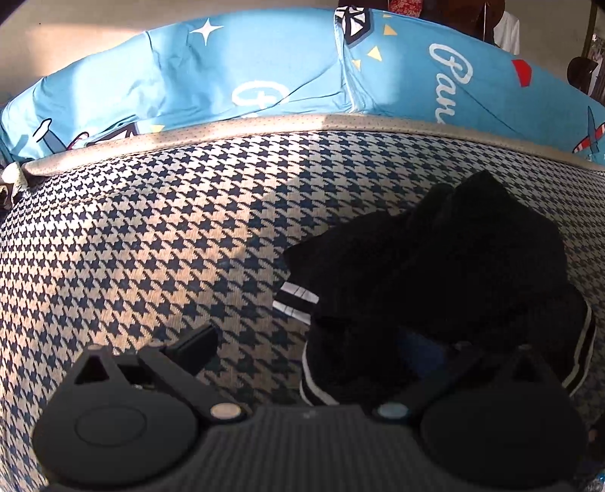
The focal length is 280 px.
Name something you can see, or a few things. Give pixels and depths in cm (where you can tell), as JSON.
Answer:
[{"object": "black garment", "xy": [428, 273]}, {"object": "houndstooth cushion", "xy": [151, 235], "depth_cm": 25.9}]

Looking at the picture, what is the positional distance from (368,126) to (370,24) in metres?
0.162

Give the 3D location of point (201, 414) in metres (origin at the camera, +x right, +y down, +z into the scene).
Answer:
(-0.025, 0.041, 0.057)

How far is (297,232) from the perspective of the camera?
25.9cm

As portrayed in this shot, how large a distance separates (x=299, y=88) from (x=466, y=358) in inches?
15.10

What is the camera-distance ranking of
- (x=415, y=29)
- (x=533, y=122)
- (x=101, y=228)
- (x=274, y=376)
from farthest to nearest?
(x=533, y=122), (x=415, y=29), (x=101, y=228), (x=274, y=376)

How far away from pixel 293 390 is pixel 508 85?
1.840 feet

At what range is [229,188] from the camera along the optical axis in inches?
11.62

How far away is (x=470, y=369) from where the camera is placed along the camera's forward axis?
0.237ft

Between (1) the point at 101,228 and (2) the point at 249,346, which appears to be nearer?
(2) the point at 249,346

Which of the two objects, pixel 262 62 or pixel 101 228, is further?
pixel 262 62

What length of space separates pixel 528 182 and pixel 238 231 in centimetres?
41.5

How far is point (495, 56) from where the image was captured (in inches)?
12.47

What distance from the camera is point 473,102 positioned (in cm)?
36.4

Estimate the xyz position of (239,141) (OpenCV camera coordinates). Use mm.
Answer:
(-82, -137, 348)

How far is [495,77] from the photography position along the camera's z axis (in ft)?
1.102

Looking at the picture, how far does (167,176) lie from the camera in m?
0.313

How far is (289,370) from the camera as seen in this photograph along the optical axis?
185 mm
